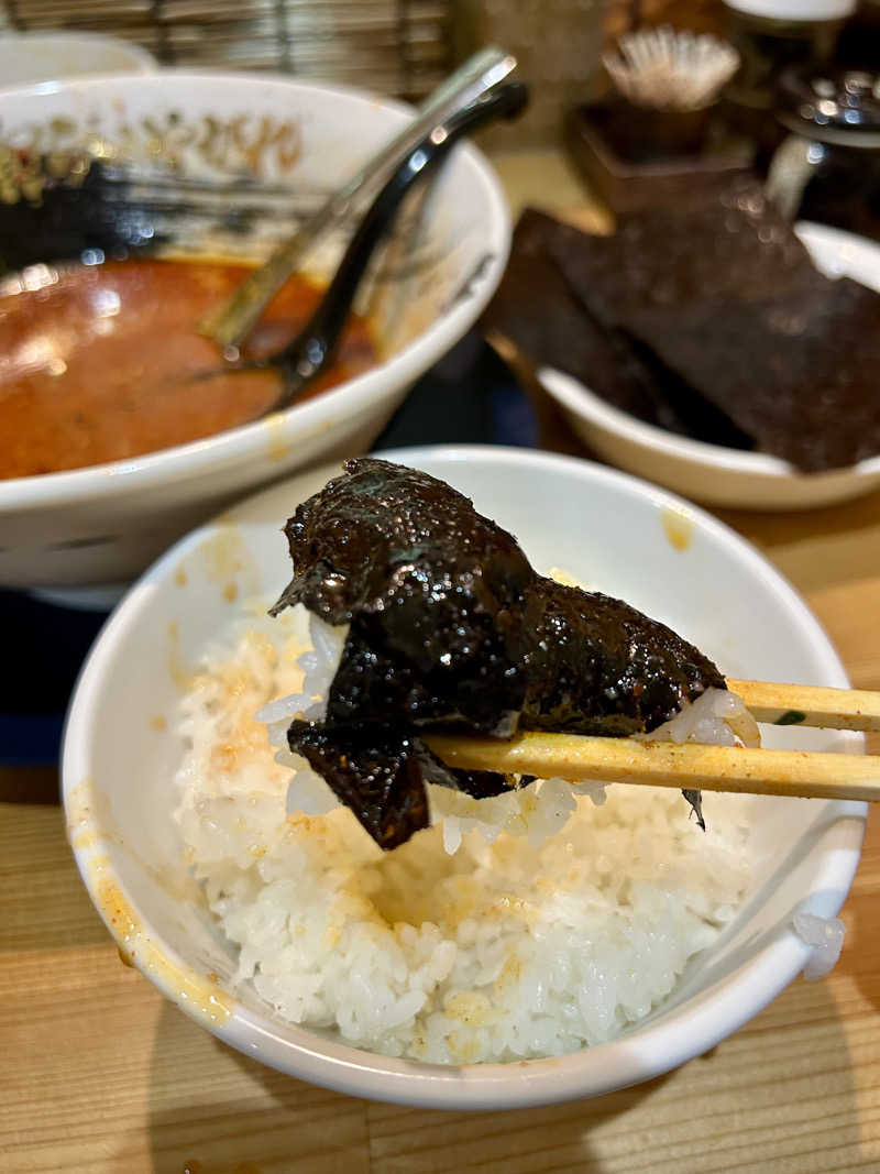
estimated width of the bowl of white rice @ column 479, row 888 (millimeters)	120
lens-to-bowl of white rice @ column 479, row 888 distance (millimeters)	181
